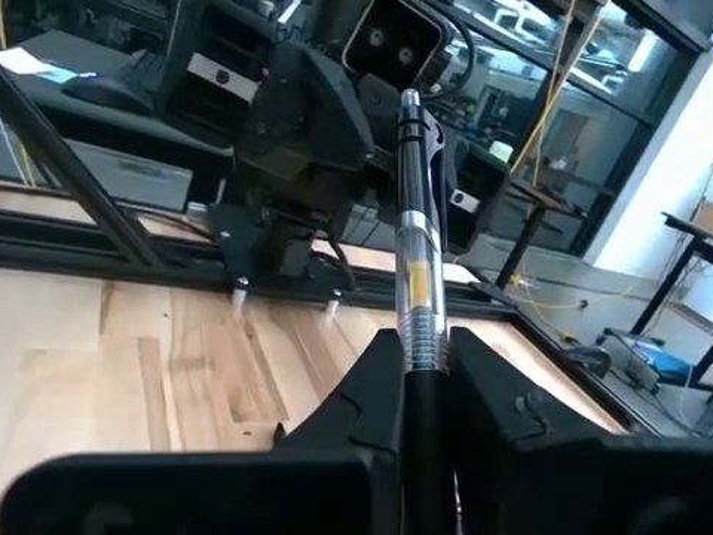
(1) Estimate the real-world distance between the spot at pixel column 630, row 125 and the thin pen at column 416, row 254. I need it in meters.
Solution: 5.56 meters.
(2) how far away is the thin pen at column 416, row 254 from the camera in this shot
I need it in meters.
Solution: 0.11 meters.
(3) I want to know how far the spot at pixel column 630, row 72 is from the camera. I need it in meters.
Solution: 4.43 meters.
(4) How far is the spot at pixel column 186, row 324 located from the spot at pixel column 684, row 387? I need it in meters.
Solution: 3.43 meters.
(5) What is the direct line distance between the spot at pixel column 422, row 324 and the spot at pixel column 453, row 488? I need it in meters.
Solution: 0.03 meters.
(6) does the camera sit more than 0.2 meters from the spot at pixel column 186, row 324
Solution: Yes.
